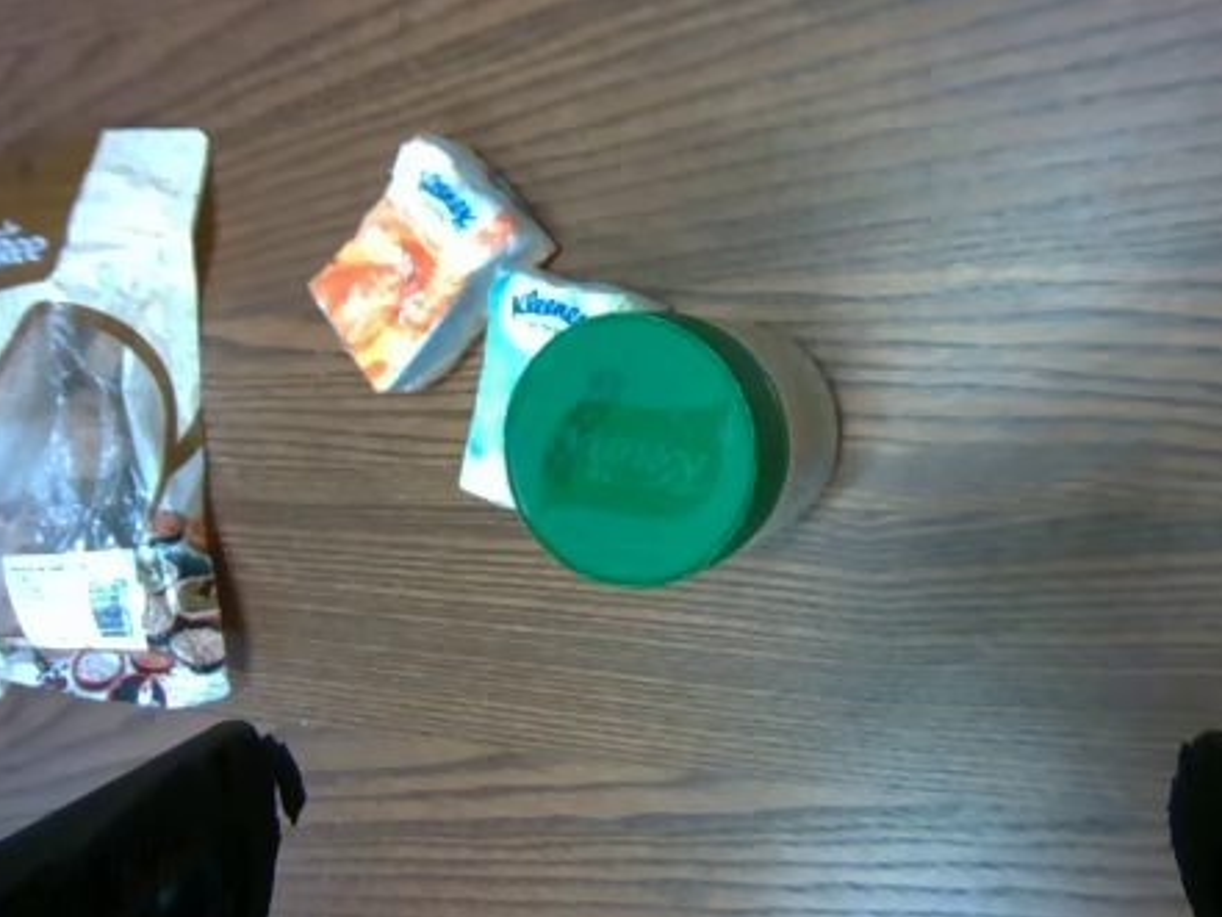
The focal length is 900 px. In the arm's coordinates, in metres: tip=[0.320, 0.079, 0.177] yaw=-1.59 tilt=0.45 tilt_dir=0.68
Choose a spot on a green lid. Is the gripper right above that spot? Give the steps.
Green lid: pixel (647, 416)
Spot straight below the gripper: (930, 509)
Gap right in the image ≈ -0.057 m
Gap up in the image ≈ 0.031 m
Image right, in the arm's axes = (cos(yaw), sin(yaw)) = (cos(-1.59), sin(-1.59)) = (-0.019, -1.000)
Image up, in the arm's axes = (-sin(yaw), cos(yaw)) = (1.000, -0.019)
Move = gap right × image right + gap up × image up = -0.057 × (-0.019, -1.000) + 0.031 × (1.000, -0.019) = (0.032, 0.056) m
New position = tip + move = (0.320, 0.079) + (0.032, 0.056) = (0.352, 0.135) m
Length of the move = √(0.032² + 0.056²) = 0.064 m
Lined up (within 0.02 m)? 0.064 ≥ 0.02, so no
